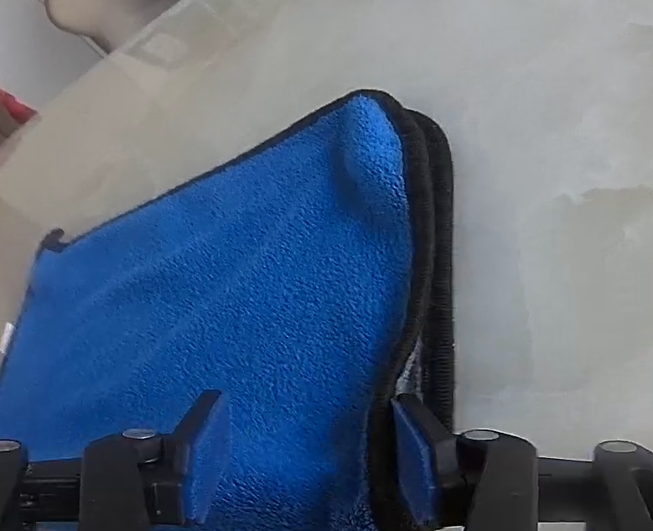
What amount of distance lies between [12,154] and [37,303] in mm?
399

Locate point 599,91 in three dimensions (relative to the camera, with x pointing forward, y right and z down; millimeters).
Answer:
(200, 96, -61)

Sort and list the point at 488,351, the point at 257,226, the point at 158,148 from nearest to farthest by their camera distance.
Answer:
the point at 488,351 → the point at 257,226 → the point at 158,148

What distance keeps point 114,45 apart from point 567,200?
3.792ft

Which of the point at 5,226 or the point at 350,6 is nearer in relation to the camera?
the point at 350,6

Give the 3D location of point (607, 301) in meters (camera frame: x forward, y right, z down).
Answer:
(0.160, 0.077, 0.010)

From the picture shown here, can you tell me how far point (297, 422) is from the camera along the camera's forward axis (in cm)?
18.3

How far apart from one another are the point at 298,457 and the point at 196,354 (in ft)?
0.26

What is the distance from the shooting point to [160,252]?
0.948 ft

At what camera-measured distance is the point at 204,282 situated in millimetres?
257

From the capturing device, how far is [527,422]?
0.513ft

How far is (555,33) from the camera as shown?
0.23 meters

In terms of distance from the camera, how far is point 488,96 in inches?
9.17

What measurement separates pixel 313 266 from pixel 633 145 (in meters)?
0.12

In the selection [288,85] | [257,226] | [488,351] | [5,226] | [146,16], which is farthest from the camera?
[146,16]

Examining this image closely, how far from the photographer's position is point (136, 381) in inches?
8.83

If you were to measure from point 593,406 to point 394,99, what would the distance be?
0.15 m

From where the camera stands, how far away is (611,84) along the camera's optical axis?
198 mm

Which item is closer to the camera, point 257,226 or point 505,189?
point 505,189

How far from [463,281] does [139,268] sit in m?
0.17

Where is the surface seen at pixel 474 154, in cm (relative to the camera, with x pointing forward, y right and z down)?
(22.1, 5.3, -4.0)

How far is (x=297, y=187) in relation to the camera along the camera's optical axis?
0.821ft

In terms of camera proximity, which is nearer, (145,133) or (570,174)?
(570,174)
